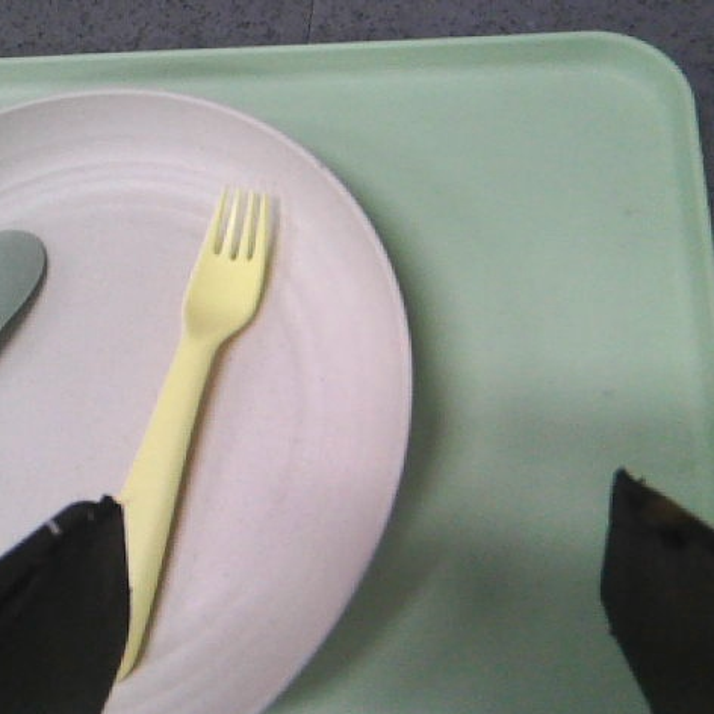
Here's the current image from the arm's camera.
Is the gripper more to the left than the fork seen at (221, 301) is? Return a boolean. False
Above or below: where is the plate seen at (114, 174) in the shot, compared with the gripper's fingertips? Above
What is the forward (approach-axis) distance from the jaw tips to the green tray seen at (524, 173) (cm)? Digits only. 17.6
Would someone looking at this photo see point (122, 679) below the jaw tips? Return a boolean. True
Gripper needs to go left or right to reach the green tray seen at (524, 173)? right
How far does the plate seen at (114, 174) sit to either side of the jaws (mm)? left: 92
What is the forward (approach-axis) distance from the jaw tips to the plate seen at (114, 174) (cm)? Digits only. 18.8
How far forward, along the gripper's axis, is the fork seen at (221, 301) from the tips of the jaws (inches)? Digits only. 5.8
